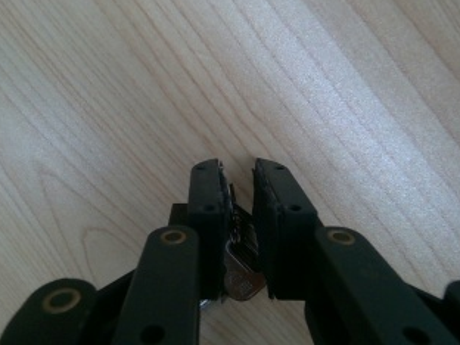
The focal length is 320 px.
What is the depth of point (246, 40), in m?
0.107
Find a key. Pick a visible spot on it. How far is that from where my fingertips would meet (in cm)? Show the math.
Where the fingertips would meet: at (235, 186), depth ≈ 11.2 cm
Key: at (244, 279), depth ≈ 9.1 cm
Ahead = object depth - fingertip depth = 9.1 - 11.2 = -2.1 cm
Right of the fingertips ≈ 0.1 cm
Down from the fingertips ≈ 2.5 cm
Straight-line distance = √(ahead² + right² + down²) = √((-2.1)² + 0.1² + 2.5²) = 3.3 cm
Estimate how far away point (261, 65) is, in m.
0.107
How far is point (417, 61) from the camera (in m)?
0.102
